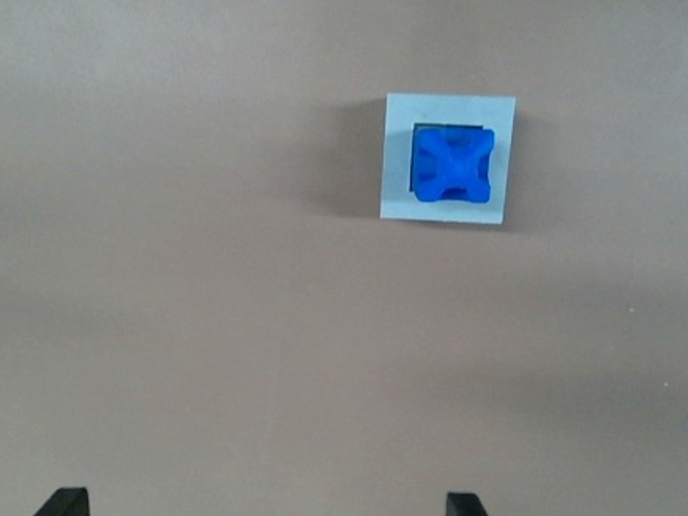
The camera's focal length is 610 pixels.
* **fingertip-to-block at pixel (447, 142) distance (cm):** 29
